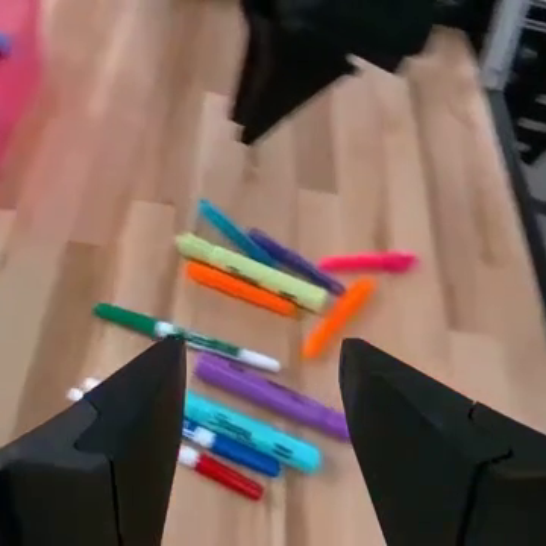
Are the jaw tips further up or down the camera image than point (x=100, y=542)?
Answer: The jaw tips are further up in the camera image.
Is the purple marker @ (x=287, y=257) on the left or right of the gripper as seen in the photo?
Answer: Right!
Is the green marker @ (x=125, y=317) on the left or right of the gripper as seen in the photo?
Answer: Left!
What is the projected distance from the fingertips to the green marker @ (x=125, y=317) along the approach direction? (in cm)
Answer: 21.9 cm in the pointing direction.
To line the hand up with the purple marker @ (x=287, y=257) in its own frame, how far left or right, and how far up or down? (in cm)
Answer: It's 3.7 cm to the right and 6.4 cm down in the gripper's frame.
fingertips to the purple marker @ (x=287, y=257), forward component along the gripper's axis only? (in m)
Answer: Estimated 0.281 m.
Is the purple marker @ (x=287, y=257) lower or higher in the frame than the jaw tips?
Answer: In the frame, the purple marker @ (x=287, y=257) appears higher than the jaw tips.
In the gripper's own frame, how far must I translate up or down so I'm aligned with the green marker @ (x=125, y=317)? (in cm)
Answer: The up/down offset of the green marker @ (x=125, y=317) from the tool axis, in the end effector's frame, is 8.9 cm down.
